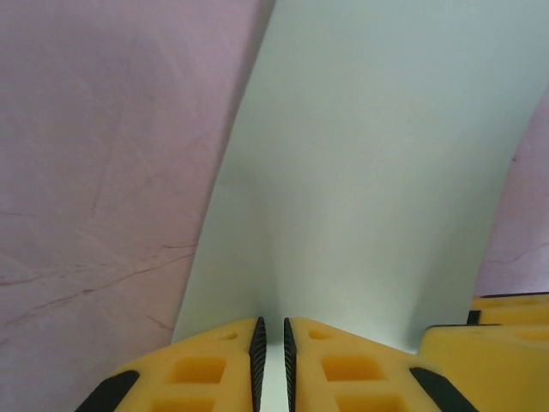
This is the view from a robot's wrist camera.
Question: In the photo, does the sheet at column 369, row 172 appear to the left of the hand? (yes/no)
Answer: No.

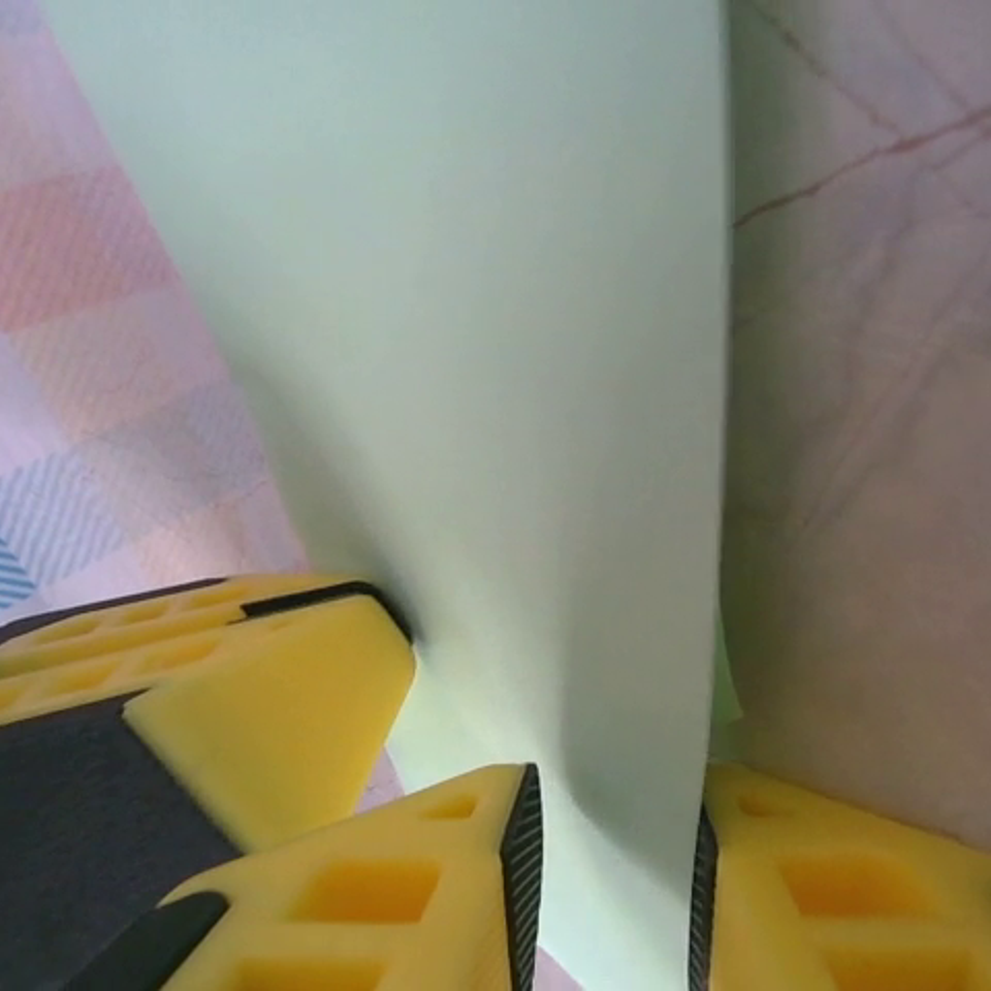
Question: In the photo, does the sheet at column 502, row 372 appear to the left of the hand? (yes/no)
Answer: Yes.

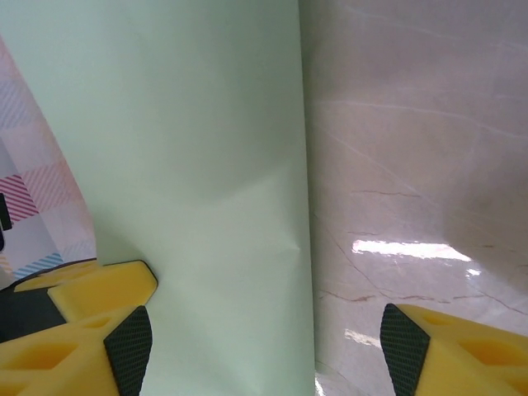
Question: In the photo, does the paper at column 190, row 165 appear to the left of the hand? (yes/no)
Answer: Yes.

